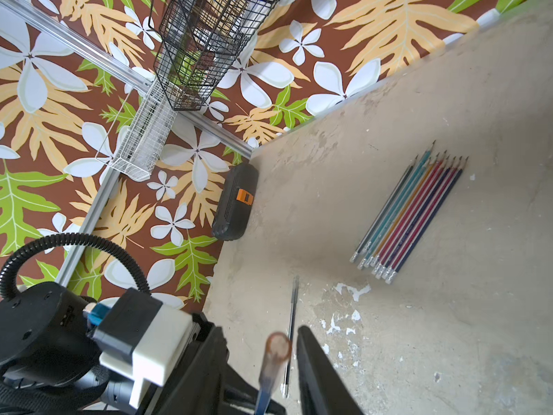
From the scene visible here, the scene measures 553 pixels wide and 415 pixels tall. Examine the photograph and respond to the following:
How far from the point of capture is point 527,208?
26.7 cm

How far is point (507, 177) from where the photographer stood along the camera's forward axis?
288 mm

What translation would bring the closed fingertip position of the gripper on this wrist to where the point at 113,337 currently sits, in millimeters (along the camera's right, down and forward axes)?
(-85, 17, 28)

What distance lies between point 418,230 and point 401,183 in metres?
0.08

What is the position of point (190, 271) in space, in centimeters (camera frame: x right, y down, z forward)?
(-31.3, 21.8, 82.2)

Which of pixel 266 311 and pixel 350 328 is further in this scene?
pixel 266 311

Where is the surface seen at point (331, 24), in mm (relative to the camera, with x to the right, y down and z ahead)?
(105, -329, 457)

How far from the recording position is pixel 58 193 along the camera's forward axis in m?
0.61

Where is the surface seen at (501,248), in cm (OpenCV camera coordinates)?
(24.0, 4.1, 27.0)

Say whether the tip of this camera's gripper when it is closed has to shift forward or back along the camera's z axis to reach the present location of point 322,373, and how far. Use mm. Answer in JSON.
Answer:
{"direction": "back", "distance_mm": 25}

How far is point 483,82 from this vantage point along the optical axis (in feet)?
1.14

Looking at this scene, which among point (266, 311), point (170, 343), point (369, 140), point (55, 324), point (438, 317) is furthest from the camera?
point (266, 311)

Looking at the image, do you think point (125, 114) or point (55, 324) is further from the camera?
point (125, 114)

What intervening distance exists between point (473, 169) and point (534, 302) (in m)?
0.15

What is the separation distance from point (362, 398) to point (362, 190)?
0.970 ft

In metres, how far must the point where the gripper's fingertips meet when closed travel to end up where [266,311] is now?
0.46

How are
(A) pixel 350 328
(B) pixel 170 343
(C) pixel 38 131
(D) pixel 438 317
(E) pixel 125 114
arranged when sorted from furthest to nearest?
1. (E) pixel 125 114
2. (C) pixel 38 131
3. (A) pixel 350 328
4. (D) pixel 438 317
5. (B) pixel 170 343

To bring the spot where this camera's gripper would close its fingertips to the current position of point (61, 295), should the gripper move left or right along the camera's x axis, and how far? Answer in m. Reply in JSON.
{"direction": "left", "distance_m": 0.159}

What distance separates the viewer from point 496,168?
300 millimetres

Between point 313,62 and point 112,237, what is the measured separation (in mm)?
729

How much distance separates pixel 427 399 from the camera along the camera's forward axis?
0.887 feet

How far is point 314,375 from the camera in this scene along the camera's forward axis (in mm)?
70

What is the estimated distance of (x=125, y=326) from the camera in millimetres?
128

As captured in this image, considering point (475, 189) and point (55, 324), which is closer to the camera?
point (55, 324)

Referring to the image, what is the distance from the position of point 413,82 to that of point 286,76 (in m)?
0.29

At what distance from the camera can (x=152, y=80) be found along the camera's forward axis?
2.426 ft

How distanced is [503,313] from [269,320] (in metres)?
0.38
